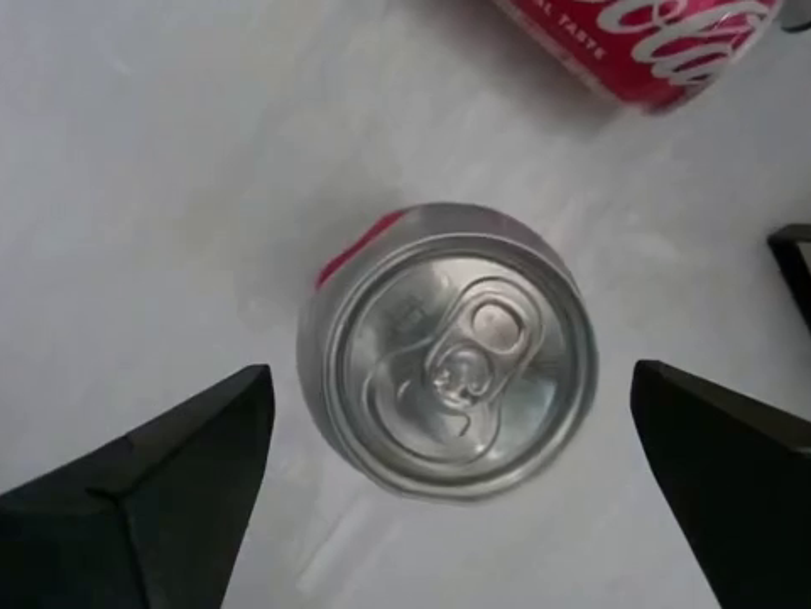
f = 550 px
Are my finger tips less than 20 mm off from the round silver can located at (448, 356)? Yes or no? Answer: yes
